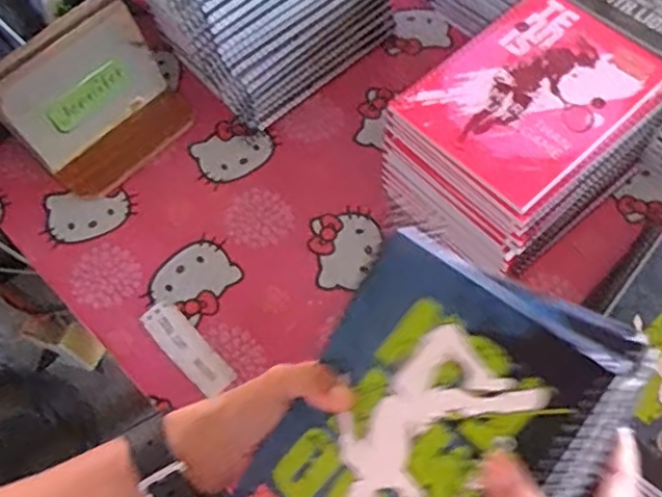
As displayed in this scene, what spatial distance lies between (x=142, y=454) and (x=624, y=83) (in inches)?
18.10

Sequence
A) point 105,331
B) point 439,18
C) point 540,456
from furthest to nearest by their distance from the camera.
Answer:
point 439,18
point 105,331
point 540,456

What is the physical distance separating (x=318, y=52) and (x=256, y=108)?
3.43 inches

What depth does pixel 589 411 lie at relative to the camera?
0.886 ft

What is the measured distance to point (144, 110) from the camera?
709 mm

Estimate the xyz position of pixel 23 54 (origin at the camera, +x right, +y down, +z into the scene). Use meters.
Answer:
(-0.269, -0.171, 0.605)

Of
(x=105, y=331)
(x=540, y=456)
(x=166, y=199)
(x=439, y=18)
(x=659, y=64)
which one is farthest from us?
(x=439, y=18)

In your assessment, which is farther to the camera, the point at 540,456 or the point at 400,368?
the point at 400,368

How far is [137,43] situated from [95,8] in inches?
2.10

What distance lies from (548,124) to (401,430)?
30.2 cm

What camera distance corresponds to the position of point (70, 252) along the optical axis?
644 millimetres

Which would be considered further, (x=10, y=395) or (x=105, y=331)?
(x=10, y=395)

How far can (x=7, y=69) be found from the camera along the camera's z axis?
0.599 meters

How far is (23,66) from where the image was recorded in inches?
23.66

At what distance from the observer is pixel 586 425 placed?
27.1 centimetres

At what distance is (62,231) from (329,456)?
41.8 centimetres

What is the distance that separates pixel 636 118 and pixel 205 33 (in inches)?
14.31

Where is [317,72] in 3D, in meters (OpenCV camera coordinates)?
(-0.013, -0.184, 0.683)

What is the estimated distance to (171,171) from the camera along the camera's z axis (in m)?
0.679

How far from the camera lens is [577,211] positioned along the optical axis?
584 mm

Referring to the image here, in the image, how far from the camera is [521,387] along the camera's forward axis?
0.294 meters

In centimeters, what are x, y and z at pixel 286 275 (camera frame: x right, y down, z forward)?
(-4.0, 2.5, 60.4)
